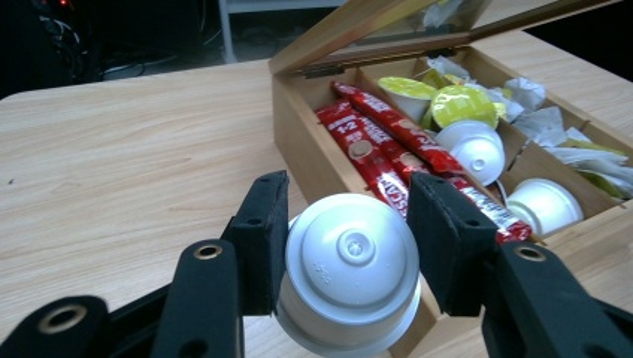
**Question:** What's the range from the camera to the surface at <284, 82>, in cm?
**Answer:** 27.2 centimetres

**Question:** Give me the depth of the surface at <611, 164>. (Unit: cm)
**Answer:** 21.8 centimetres

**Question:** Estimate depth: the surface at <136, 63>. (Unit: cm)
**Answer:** 174.0 centimetres

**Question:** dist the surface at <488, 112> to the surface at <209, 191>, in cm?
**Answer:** 23.9 centimetres

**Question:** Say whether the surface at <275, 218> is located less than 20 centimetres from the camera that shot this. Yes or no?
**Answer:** yes

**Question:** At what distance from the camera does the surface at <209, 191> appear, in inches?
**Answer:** 11.0 inches

